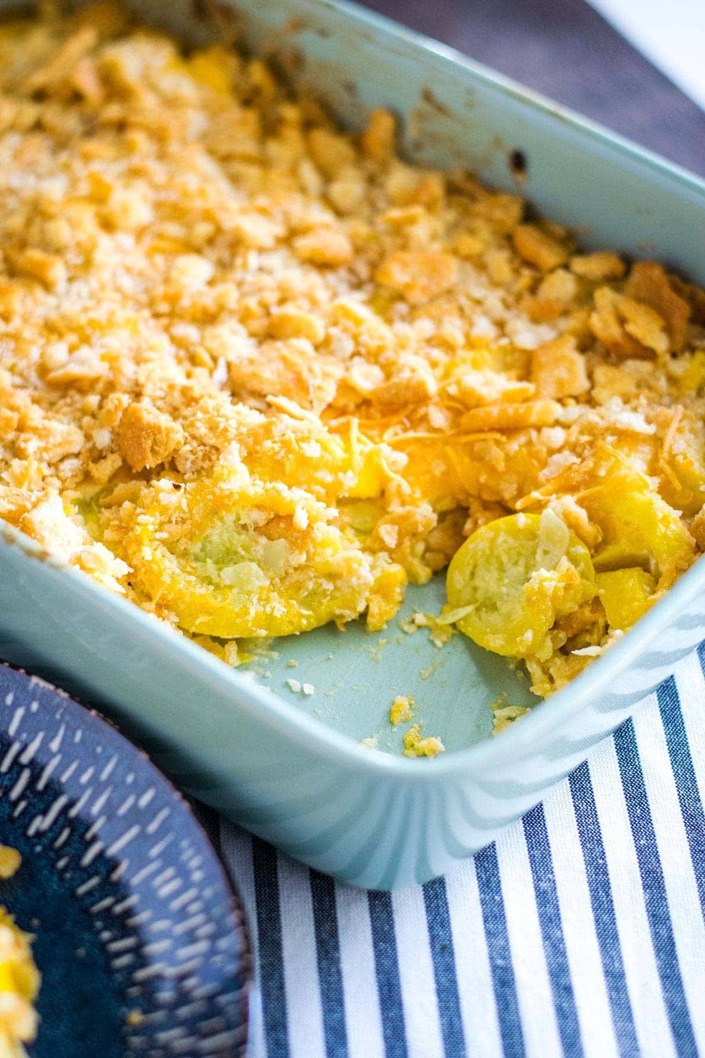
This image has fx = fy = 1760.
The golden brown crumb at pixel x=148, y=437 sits 42.6 centimeters from the camera.
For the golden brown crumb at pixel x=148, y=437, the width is 1.5 centimeters.
